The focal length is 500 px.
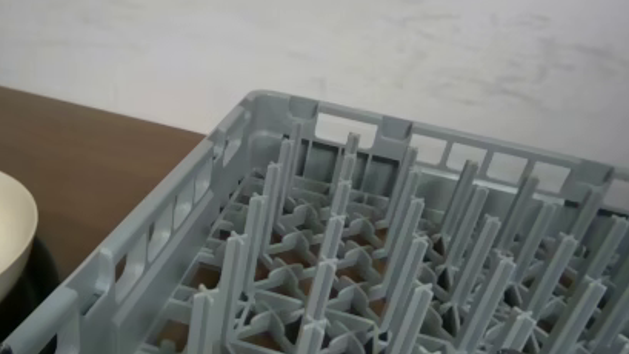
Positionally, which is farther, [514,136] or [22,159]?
[514,136]

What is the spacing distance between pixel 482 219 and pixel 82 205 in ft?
1.323

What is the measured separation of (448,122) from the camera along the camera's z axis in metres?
0.602

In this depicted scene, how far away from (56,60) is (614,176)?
2.170 feet

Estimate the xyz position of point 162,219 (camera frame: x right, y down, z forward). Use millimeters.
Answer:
(-96, 27, 306)

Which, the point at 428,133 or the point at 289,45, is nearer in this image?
the point at 428,133

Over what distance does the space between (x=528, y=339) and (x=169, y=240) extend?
0.896 ft

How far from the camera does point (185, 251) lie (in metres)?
0.356

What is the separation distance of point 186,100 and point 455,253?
1.240 feet

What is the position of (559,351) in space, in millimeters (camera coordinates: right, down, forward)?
(173, 125, 375)

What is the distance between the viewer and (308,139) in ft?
1.692

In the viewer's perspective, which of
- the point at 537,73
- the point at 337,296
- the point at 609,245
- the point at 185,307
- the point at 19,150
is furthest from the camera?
the point at 537,73

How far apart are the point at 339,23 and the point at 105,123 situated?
31.5 centimetres

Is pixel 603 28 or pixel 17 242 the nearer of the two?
pixel 17 242

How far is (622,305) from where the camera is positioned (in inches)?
15.42

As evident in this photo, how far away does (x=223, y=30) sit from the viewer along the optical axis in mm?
593

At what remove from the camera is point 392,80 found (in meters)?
0.591

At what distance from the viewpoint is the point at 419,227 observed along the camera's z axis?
501 mm

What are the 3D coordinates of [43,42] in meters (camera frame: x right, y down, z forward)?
(-0.363, -0.181, 0.632)

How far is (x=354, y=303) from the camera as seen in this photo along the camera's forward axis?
0.374m

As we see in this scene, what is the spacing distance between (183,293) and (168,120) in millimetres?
368

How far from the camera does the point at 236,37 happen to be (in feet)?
1.953

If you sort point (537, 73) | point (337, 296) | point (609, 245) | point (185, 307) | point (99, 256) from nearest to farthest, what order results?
1. point (99, 256)
2. point (185, 307)
3. point (337, 296)
4. point (609, 245)
5. point (537, 73)
